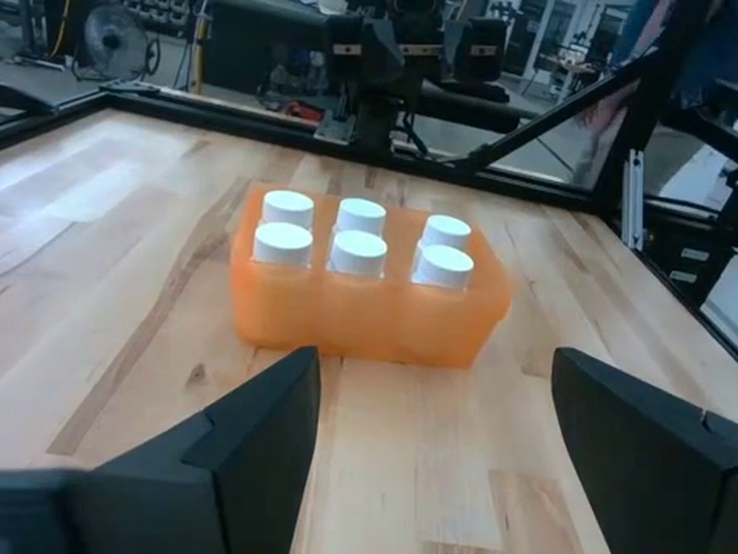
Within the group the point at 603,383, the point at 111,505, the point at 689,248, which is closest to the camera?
the point at 111,505

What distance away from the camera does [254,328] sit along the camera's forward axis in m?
0.290

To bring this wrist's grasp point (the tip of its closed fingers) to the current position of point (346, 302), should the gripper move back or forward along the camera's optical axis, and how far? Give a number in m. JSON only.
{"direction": "forward", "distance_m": 0.174}

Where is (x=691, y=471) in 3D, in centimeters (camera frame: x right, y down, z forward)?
(4.1, 2.5, 6.1)

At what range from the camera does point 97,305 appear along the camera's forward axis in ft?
0.898

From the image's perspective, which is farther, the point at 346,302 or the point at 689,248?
the point at 689,248

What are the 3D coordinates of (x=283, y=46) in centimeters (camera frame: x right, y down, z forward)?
(-18.4, -49.6, 108.6)

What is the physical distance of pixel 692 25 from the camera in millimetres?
650

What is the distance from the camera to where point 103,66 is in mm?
3293

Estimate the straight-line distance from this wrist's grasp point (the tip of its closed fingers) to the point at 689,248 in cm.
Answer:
87.0

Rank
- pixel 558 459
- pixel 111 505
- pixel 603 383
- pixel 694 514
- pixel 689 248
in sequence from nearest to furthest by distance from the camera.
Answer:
pixel 111 505
pixel 694 514
pixel 603 383
pixel 558 459
pixel 689 248

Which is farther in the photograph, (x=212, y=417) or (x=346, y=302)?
(x=346, y=302)

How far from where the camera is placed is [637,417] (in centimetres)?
7.2

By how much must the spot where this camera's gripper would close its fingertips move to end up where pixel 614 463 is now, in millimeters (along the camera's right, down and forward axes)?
(25, 10, -30)

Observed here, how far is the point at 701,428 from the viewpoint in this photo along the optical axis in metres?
0.066

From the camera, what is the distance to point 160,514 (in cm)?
4.6

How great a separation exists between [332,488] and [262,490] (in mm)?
155

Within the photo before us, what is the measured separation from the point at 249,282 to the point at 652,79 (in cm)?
68.9

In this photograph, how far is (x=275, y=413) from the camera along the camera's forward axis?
0.251 ft

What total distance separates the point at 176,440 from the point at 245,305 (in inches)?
8.86

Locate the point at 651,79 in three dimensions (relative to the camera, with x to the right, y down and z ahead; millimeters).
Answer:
(404, -283, 692)

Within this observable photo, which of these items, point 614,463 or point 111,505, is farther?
point 614,463

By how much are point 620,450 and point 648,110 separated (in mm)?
784

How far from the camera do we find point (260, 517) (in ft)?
0.232

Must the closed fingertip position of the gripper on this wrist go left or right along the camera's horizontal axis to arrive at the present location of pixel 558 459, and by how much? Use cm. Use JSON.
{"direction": "right", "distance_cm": 8.2}
